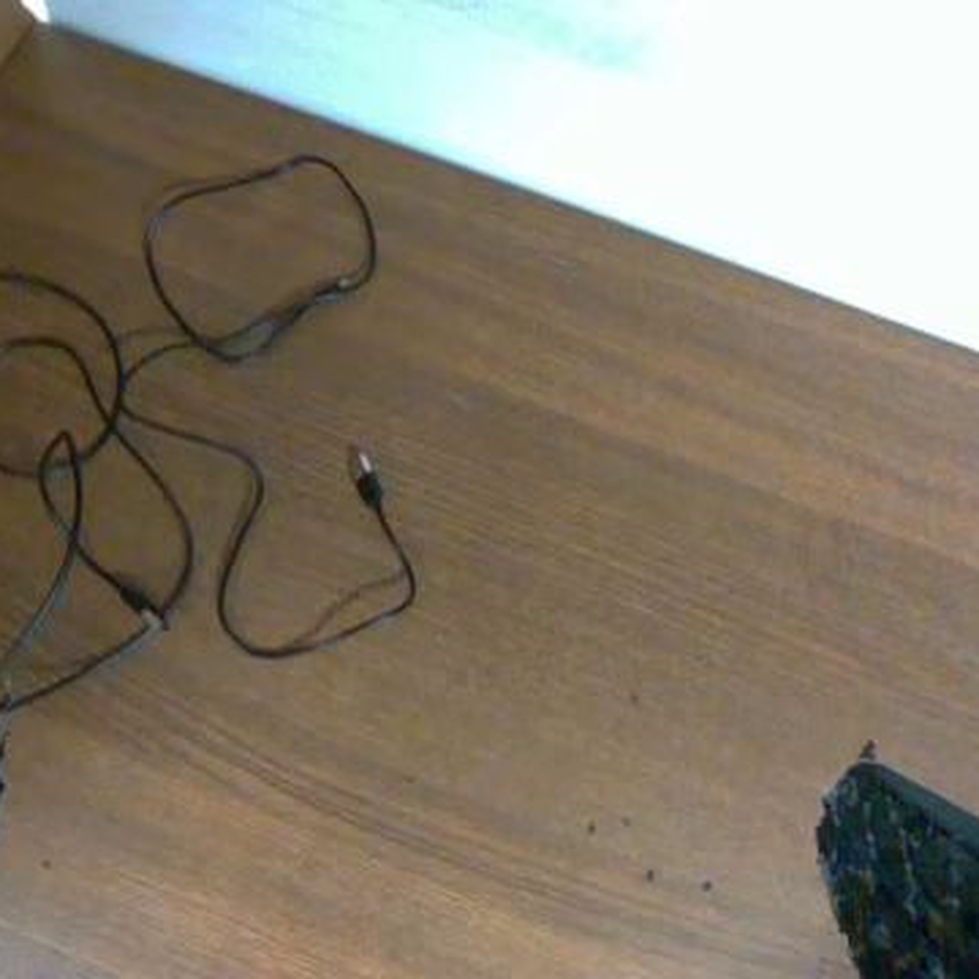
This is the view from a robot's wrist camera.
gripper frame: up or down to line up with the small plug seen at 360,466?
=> down
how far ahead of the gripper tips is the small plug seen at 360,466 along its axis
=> 41.6 cm
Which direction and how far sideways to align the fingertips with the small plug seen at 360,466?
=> 4.1 cm left
